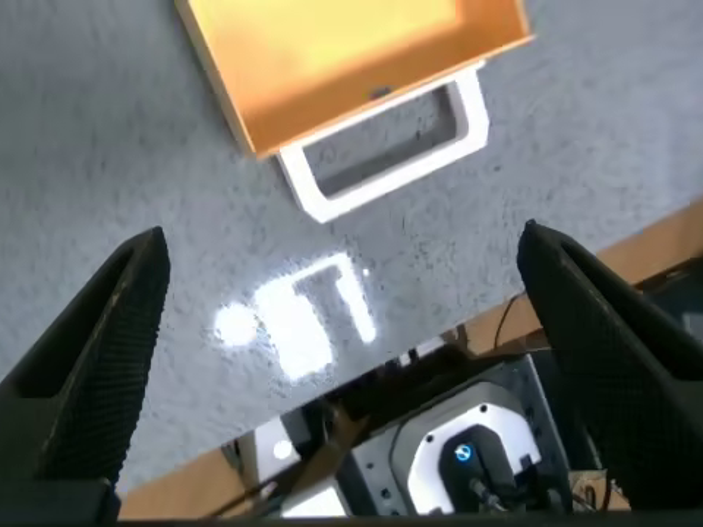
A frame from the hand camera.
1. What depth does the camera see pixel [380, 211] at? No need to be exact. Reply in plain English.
The depth of pixel [380, 211] is 36 cm.
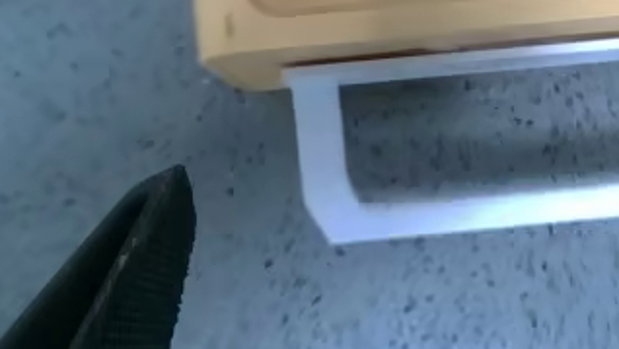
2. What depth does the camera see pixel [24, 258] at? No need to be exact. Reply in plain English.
The depth of pixel [24, 258] is 25 cm.
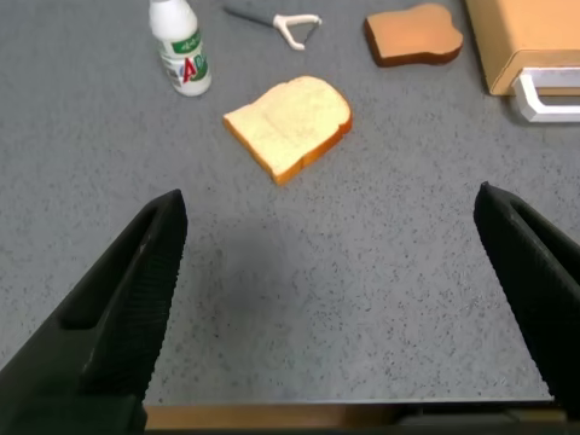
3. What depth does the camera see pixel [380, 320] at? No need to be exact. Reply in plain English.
The depth of pixel [380, 320] is 38 cm.
